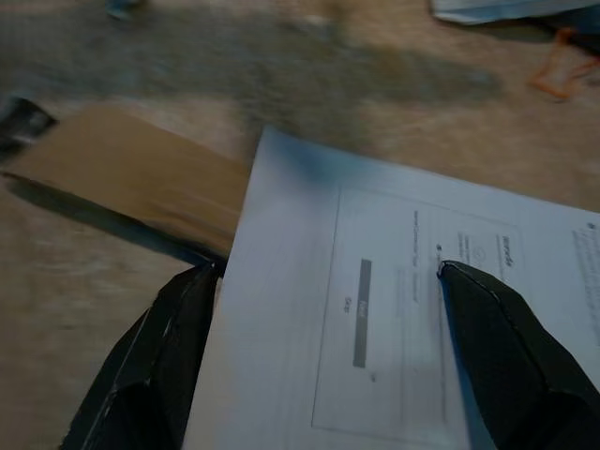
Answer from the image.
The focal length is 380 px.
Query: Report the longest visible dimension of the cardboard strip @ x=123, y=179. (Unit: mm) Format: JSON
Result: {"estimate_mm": 66}
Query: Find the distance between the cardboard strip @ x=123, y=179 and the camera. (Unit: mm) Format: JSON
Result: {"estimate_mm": 114}
